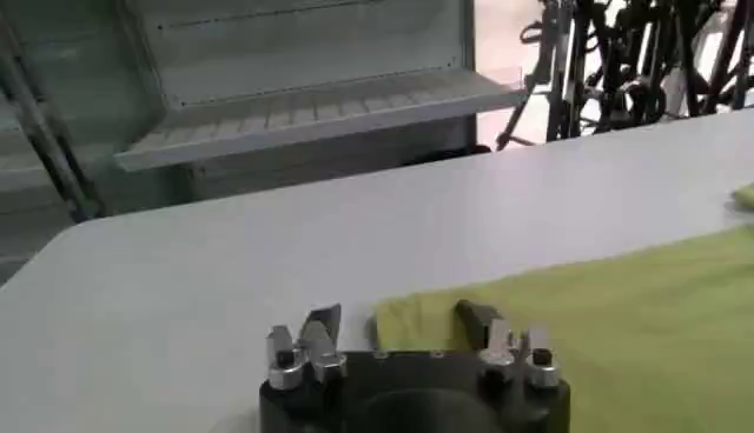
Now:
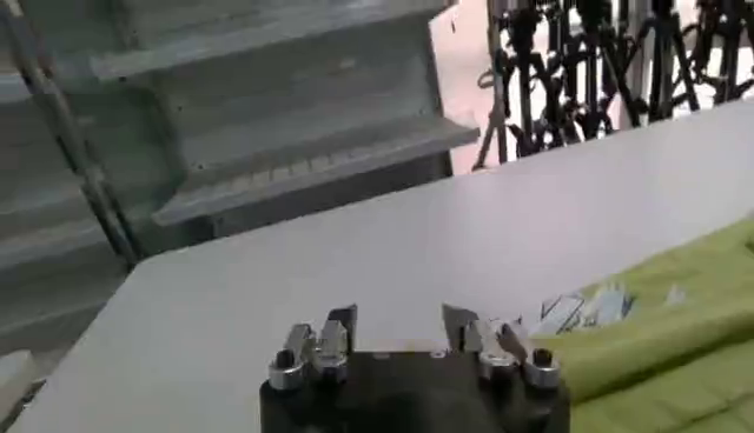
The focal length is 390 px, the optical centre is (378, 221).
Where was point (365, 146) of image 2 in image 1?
[383, 98]
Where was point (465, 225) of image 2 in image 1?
[570, 229]
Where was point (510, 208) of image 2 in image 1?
[636, 208]
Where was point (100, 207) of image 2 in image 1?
[44, 144]
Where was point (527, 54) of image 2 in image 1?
[589, 4]
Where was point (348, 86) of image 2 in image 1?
[367, 23]
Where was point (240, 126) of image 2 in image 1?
[234, 59]
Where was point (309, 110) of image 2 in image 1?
[318, 47]
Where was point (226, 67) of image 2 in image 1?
out of view
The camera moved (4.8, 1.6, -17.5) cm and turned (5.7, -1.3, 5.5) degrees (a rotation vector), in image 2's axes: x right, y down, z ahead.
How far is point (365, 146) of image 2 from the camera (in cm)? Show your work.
Same point in image 1: (383, 98)
Lens distortion: small
With the camera's turn undone = (383, 98) rotated by (-5.7, 1.3, -5.5) degrees = (382, 139)
Shift in x = 382 − 365 = 17 px
Pixels from centre = 382 − 378 = 4 px
Depth = (focal length × move right − pixels from centre × move ahead) ÷ shift = (390 × 4.8 − 4 × (-17.5)) ÷ 17 = (1872 − (-70)) ÷ 17 = 1942 ÷ 17 = 114.2 cm
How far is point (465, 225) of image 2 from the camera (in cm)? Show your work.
Same point in image 1: (570, 229)
Lens distortion: small
With the camera's turn undone = (570, 229) rotated by (-5.7, 1.3, -5.5) degrees = (584, 249)
Shift in x = 584 − 465 = 119 px
Pixels from centre = 584 − 378 = 206 px
Depth = (focal length × move right − pixels from centre × move ahead) ÷ shift = (390 × 4.8 − 206 × (-17.5)) ÷ 119 = (1872 − (-3605)) ÷ 119 = 5477 ÷ 119 = 46.0 cm
